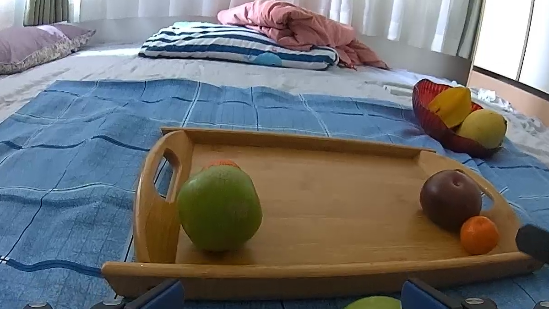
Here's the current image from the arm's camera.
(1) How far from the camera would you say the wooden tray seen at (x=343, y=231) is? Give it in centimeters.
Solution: 29.2 cm
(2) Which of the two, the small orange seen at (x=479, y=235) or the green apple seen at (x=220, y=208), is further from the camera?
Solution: the small orange
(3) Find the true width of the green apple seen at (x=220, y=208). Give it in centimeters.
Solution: 5.6 cm
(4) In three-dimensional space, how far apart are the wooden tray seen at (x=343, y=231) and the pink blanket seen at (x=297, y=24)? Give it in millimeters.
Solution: 1038 mm
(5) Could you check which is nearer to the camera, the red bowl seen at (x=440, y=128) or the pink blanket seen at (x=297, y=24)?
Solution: the red bowl
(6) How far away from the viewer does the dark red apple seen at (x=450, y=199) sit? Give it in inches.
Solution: 11.9 in
